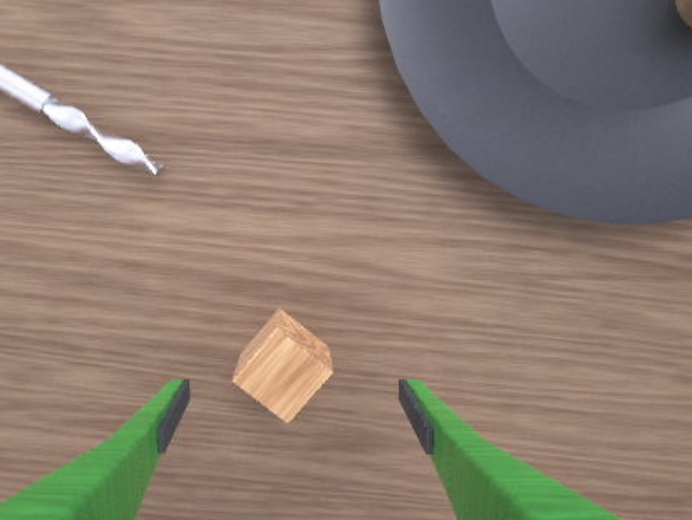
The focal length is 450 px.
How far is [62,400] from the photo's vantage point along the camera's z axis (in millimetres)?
202

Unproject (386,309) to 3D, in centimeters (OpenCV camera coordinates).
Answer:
(1.6, 2.3, 21.2)

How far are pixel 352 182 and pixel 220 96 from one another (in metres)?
0.07

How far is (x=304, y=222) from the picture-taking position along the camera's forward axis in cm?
20.0

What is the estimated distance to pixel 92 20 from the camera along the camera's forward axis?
0.574 ft

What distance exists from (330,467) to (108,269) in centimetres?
14.3

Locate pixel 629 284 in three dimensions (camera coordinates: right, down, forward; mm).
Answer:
(122, 11, 222)

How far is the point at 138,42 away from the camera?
0.18 m

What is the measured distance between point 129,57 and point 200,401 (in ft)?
0.52

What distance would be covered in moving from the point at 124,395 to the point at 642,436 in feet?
0.81

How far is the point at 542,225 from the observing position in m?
0.21

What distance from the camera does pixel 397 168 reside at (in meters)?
0.20

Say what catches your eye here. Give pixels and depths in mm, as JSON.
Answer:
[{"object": "cube", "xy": [284, 366], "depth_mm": 180}, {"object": "plate", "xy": [592, 27], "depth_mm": 196}]

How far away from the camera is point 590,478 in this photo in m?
0.24

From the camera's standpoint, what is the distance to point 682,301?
0.743 ft
